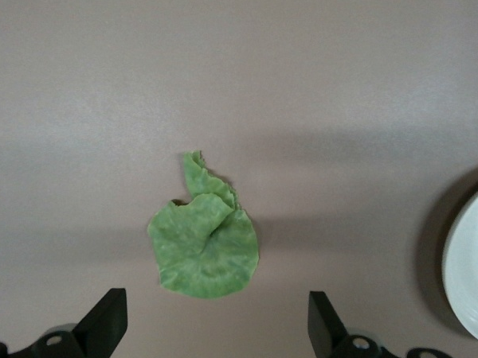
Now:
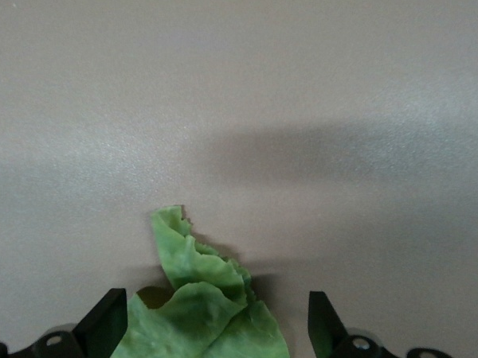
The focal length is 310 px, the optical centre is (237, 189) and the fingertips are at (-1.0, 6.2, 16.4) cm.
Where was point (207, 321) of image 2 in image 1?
[212, 216]
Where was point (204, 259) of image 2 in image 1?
[212, 180]
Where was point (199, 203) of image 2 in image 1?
[210, 150]
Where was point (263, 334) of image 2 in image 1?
[243, 228]
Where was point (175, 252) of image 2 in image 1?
[195, 177]
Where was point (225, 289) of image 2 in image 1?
[223, 199]
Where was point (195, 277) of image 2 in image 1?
[206, 191]
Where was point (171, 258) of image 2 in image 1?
[192, 181]
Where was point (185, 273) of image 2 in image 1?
[200, 190]
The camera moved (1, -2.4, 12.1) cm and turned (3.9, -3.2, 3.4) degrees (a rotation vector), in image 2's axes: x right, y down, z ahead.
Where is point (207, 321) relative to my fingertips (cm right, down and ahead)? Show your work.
In image 1: (212, 216)
Lens distortion: small
Corrected for the turn = (212, 216) rotated by (-3.9, 3.2, -3.4) degrees = (232, 238)
Parallax in y = 238 − 321 = -83 px
Pixels from centre = 238 − 189 = 49 px
Depth = (focal length × move down − pixels from centre × move ahead) / parallax = (310 × (-2.4) − 49 × 12.1) / (-83) = (-744 − 592.9) / (-83) = -1336.9 / (-83) = 16.1 cm
Right of the camera = (x − centre x) × depth / focal length = (207 − 237) × 16.1 / 310 = -1.6 cm
Down from the camera = (y − centre y) × depth / focal length = (321 − 189) × 16.1 / 310 = 6.9 cm
From the fingertips = (right, down, depth) − fingertips = (-1.6, 6.9, 16.1) − (-1.0, 6.2, 16.4) = (-0.6, 0.7, -0.3) cm
Between the fingers? yes
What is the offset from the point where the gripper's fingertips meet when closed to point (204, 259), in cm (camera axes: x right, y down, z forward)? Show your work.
In image 1: (212, 180)
Lens distortion: small
Corrected for the turn = (212, 180) rotated by (-3.9, 3.2, -3.4) degrees = (229, 202)
Parallax in y = 202 − 259 = -57 px
Pixels from centre = 202 − 189 = 13 px
Depth = (focal length × move down − pixels from centre × move ahead) / parallax = (310 × (-2.4) − 13 × 12.1) / (-57) = (-744 − 157.3) / (-57) = -901.3 / (-57) = 15.8 cm
Right of the camera = (x − centre x) × depth / focal length = (204 − 237) × 15.8 / 310 = -1.7 cm
Down from the camera = (y − centre y) × depth / focal length = (259 − 189) × 15.8 / 310 = 3.6 cm
From the fingertips = (right, down, depth) − fingertips = (-1.7, 3.6, 15.8) − (-1.0, 6.2, 16.4) = (-0.7, -2.6, -0.6) cm
Between the fingers? no
